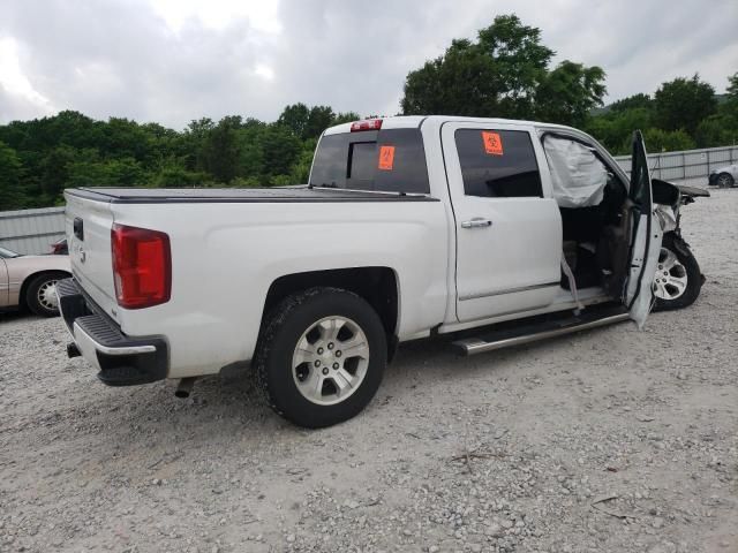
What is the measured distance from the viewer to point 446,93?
3766 cm

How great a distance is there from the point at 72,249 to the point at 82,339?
1031 millimetres

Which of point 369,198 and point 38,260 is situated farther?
point 38,260

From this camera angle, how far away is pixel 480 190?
13.9ft

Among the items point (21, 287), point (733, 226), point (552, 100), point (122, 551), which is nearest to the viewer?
point (122, 551)

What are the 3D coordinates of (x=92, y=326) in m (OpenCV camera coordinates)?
(-1.53, 0.28, 3.26)

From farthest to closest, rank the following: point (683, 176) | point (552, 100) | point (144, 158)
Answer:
point (144, 158) > point (552, 100) > point (683, 176)

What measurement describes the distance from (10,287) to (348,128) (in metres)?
5.37

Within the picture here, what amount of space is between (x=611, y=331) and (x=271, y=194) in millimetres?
3149

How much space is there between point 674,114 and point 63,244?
57009 mm

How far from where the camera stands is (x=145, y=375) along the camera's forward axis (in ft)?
9.80

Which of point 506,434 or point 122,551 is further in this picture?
point 506,434

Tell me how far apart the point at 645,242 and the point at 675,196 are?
2.73 feet

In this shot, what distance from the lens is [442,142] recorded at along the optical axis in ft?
13.5

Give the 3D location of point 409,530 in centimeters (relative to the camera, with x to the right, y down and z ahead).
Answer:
(18, 113, 263)

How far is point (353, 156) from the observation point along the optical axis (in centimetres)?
478

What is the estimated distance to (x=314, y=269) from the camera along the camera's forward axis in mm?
3398

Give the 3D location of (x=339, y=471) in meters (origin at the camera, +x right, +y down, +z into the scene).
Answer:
(-0.16, 1.04, 3.14)

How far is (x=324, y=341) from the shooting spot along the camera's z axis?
139 inches

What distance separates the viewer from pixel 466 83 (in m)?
37.5

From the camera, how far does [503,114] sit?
38844 mm

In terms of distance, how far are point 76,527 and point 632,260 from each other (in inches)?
166

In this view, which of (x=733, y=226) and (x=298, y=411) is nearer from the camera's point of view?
(x=298, y=411)
